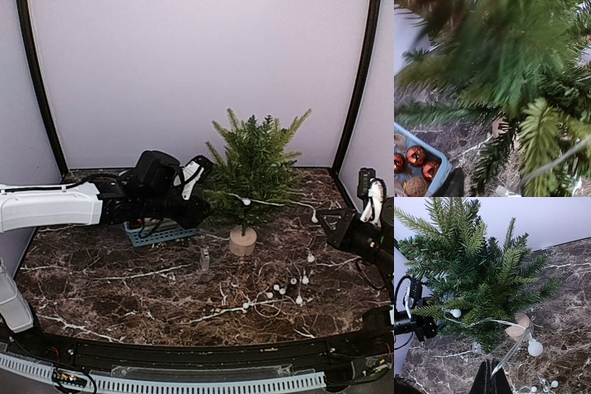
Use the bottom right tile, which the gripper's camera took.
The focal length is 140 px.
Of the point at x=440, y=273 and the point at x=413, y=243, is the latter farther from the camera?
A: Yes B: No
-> B
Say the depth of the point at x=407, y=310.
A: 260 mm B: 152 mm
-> A
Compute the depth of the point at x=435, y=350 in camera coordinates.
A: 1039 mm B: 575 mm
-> B
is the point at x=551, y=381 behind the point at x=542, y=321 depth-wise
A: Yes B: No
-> B
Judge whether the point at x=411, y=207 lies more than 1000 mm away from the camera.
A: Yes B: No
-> B
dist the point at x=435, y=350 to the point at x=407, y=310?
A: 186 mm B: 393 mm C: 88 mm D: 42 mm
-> B
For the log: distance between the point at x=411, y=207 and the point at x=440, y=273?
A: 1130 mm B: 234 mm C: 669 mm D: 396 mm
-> C
